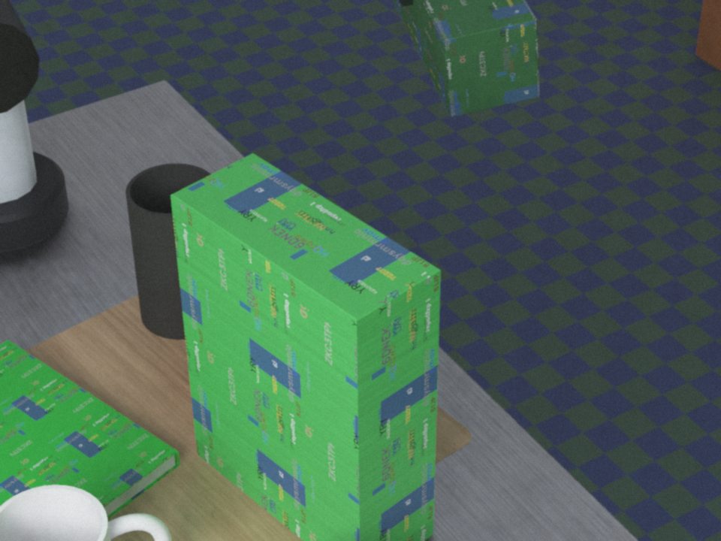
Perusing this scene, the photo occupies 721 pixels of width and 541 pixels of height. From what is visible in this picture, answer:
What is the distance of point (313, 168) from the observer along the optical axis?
2.92m

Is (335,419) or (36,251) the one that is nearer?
(335,419)

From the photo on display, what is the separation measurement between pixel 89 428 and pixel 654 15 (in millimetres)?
2506

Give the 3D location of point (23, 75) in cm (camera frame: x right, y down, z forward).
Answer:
(-25.3, -14.7, 118.7)

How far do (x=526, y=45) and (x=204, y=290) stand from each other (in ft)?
1.44

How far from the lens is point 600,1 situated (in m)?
3.41

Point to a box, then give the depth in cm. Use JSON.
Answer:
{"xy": [309, 355], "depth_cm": 90.8}

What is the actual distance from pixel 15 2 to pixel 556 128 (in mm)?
1240

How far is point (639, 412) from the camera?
239.9 cm

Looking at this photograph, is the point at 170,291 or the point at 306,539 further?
the point at 170,291

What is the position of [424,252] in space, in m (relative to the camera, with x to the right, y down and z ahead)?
(0.111, -0.030, 2.718)

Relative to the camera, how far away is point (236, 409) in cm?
100.7

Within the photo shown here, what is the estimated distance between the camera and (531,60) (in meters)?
1.29

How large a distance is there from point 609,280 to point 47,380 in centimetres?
166.0

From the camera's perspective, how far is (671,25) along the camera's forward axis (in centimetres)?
332.7

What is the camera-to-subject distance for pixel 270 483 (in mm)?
1018

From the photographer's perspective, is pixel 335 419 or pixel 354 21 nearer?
pixel 335 419

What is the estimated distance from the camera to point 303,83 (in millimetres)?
3161
